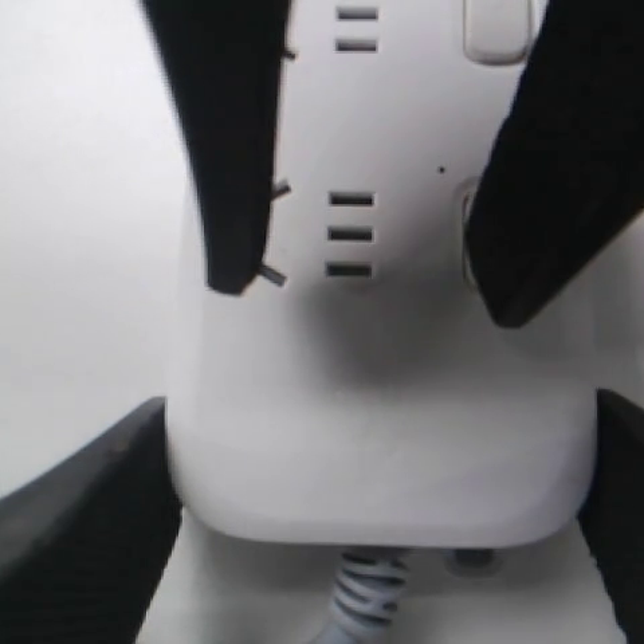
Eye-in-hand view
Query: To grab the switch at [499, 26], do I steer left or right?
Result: Right
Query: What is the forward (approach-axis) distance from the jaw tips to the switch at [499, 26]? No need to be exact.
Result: 0.03 metres
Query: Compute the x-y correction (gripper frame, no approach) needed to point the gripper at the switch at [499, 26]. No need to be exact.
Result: Right 0.02 metres / up 0.07 metres
